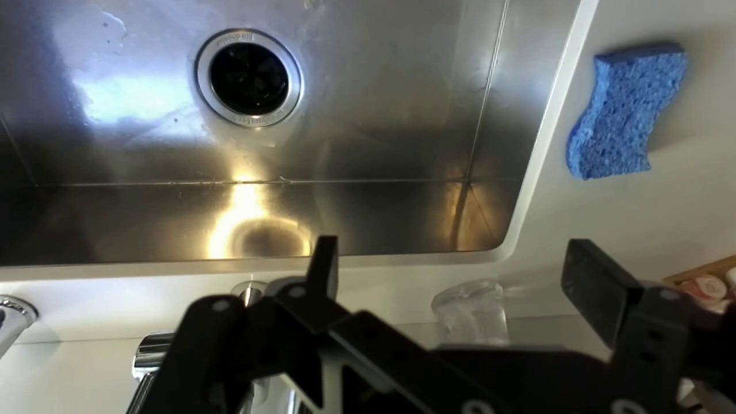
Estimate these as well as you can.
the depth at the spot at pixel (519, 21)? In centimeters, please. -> I'd estimate 45.0 cm.
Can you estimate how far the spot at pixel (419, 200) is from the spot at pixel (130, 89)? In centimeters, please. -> About 37.2 cm, straight-line.
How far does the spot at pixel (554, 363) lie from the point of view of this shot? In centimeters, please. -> The depth is 9.1 cm.
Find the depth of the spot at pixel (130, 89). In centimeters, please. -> The spot at pixel (130, 89) sits about 48.0 cm away.
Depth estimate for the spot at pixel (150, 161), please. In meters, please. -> Close to 0.542 m.
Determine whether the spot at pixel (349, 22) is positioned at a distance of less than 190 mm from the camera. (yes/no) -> no
